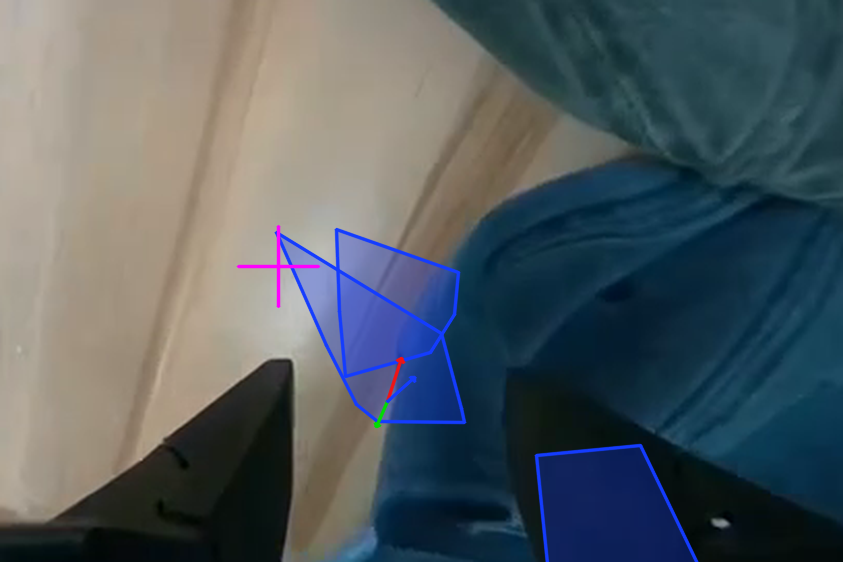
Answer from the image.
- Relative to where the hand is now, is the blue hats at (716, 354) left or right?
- Right
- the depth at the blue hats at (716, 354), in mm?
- Approx. 176 mm
